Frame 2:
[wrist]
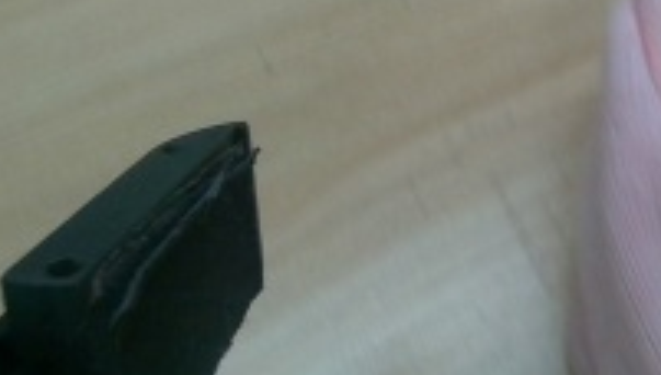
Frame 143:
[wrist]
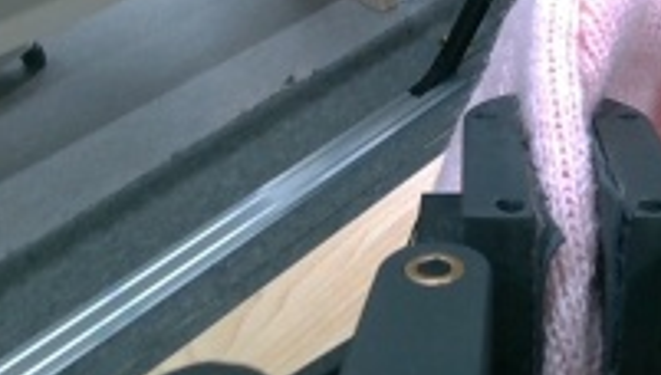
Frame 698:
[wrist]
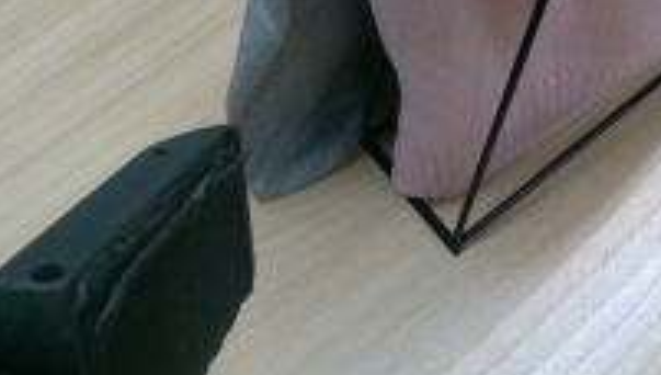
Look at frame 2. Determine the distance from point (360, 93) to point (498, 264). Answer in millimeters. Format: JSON {"value_mm": 61}
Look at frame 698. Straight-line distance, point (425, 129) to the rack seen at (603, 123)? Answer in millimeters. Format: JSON {"value_mm": 88}
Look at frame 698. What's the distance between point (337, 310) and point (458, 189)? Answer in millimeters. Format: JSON {"value_mm": 65}
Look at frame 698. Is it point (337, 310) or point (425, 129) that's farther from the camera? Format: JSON {"value": "point (337, 310)"}
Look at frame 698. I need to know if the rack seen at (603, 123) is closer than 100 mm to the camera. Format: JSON {"value": false}
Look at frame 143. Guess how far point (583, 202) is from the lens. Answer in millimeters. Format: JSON {"value_mm": 83}
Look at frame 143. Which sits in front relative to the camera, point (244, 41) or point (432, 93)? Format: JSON {"value": "point (432, 93)"}
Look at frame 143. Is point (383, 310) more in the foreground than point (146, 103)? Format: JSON {"value": true}
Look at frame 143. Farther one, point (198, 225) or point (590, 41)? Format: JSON {"value": "point (198, 225)"}
